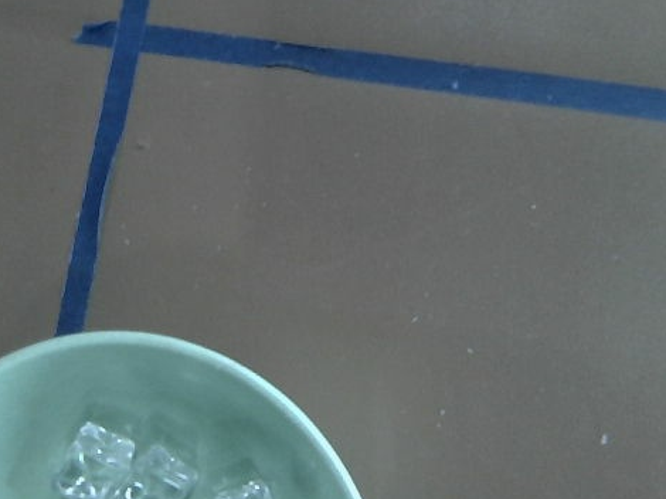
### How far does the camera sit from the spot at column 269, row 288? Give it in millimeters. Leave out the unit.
216

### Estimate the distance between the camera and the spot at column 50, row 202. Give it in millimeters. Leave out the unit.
224

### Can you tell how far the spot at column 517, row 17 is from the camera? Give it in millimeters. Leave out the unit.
215

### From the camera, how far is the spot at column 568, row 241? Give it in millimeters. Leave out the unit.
210

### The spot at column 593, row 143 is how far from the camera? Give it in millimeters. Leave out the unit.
211

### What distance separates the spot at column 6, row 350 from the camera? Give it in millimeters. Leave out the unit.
222

